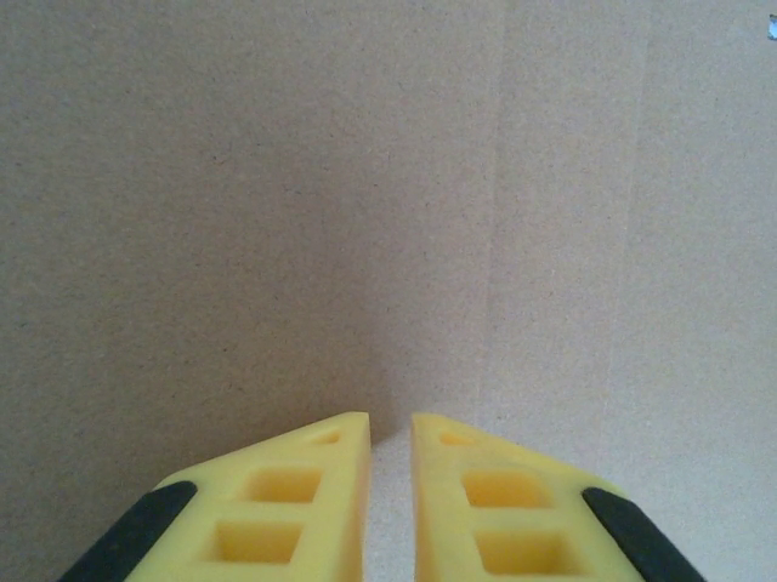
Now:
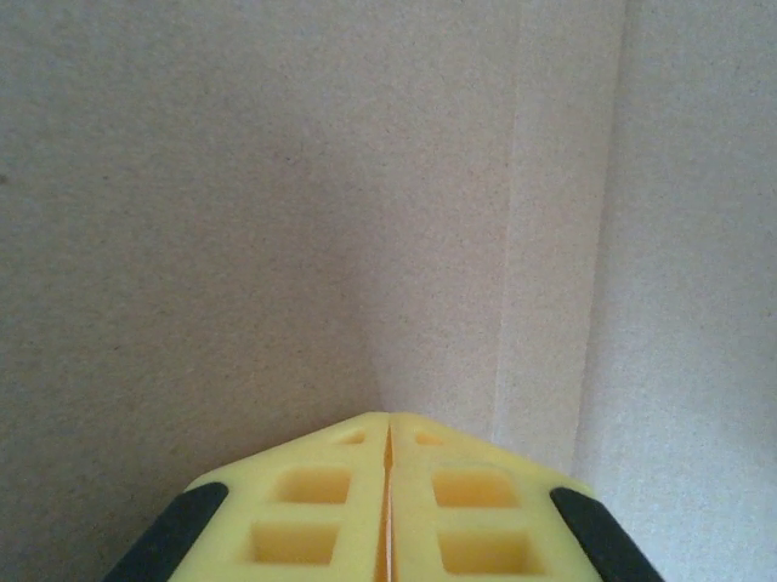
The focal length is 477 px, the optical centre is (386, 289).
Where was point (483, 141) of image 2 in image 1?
[498, 137]
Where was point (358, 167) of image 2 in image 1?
[363, 175]
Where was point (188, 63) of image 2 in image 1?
[197, 101]
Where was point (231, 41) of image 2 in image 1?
[233, 77]
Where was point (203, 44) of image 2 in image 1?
[208, 83]
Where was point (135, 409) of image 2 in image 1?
[171, 395]
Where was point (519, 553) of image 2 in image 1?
on the gripper
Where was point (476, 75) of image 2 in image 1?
[484, 74]
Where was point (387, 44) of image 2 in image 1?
[384, 57]
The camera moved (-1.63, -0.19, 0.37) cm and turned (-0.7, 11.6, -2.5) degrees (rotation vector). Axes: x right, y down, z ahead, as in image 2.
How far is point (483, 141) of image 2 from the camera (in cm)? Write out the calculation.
Same point in image 1: (498, 137)
Lens distortion: small
Without the rotation = (498, 137) rotated by (0.7, -11.6, 2.5) degrees = (406, 138)
Parallax in x = 406 - 483 = -77 px
Pixels from centre = 406 - 386 = 20 px
Depth = (focal length · move right - pixels from centre · move ahead) / parallax = (477 · (-1.63) - 20 · 0.37) / (-77) = (-777.51 - 7.4) / (-77) = -784.91 / (-77) = 10.2 cm
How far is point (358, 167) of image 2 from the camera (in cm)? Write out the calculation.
Same point in image 1: (363, 175)
Lens distortion: small
Without the rotation = (363, 175) rotated by (0.7, -11.6, 2.5) degrees = (269, 162)
Parallax in x = 269 - 358 = -89 px
Pixels from centre = 269 - 386 = -117 px
Depth = (focal length · move right - pixels from centre · move ahead) / parallax = (477 · (-1.63) - (-117) · 0.37) / (-89) = (-777.51 - (-43.29)) / (-89) = -734.22 / (-89) = 8.2 cm
